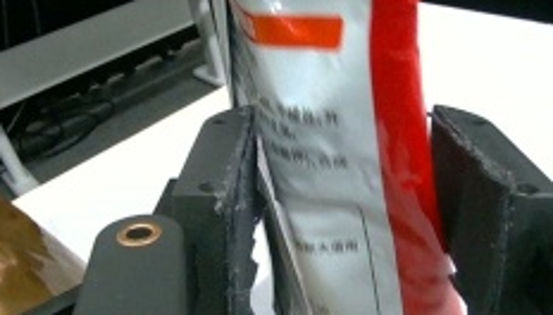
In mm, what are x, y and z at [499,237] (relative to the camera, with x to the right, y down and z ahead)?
(32, 11, 73)

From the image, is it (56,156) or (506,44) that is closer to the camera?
(506,44)

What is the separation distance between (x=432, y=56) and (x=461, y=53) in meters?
0.023

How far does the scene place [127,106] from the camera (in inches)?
74.23

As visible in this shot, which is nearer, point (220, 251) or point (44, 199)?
point (220, 251)

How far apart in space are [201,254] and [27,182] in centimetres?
161.1

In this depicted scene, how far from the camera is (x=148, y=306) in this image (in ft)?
0.191

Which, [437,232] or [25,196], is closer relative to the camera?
[437,232]

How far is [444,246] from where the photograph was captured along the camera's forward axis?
0.091m

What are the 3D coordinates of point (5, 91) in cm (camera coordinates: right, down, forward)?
(-77.4, -19.0, 150.2)

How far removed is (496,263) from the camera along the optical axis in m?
0.074

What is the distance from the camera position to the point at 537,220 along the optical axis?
0.231ft

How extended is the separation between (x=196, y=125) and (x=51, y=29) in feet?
4.710

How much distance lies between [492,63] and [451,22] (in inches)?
3.48

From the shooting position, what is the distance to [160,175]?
0.377 metres

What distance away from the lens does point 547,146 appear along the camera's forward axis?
303 millimetres

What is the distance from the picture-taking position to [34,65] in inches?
60.01

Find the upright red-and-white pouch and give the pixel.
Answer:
[330, 127]
